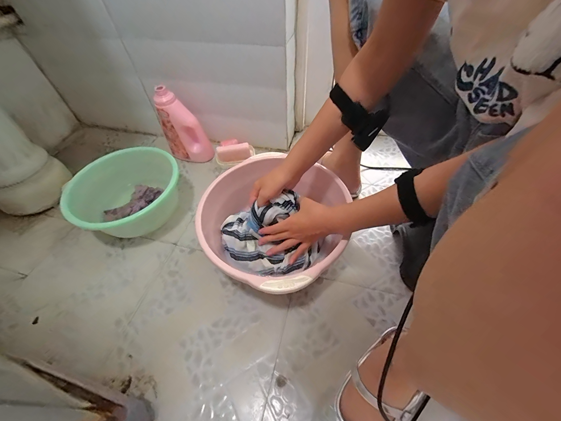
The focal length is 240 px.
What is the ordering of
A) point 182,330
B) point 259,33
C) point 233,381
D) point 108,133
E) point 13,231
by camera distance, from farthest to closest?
1. point 108,133
2. point 13,231
3. point 259,33
4. point 182,330
5. point 233,381

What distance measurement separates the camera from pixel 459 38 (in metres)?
0.23

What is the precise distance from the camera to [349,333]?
17.71 inches

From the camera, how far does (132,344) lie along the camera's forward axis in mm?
457

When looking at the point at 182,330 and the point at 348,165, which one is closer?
the point at 182,330

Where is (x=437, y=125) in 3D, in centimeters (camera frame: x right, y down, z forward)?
(25.5, -13.8, 39.0)

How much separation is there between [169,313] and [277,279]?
26.5 centimetres

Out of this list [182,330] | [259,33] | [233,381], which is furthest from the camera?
[259,33]

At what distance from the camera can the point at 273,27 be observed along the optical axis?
0.56 metres

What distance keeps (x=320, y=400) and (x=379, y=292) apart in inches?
8.77

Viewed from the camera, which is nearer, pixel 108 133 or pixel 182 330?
pixel 182 330

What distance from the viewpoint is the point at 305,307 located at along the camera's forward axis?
0.48 metres

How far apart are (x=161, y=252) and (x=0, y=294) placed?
0.36 metres

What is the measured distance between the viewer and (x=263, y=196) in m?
0.47

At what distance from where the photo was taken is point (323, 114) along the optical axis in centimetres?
40.0

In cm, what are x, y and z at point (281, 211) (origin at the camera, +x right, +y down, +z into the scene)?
(0.3, 0.3, 47.2)

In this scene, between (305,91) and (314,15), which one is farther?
(305,91)

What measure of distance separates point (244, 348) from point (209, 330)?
0.253ft

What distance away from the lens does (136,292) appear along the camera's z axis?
1.731 feet

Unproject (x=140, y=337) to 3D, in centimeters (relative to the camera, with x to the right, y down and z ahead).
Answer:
(-26.9, 24.5, 46.4)

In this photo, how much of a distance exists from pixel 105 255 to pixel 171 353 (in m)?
0.31

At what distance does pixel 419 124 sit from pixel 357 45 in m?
0.17

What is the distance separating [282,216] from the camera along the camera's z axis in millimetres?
471
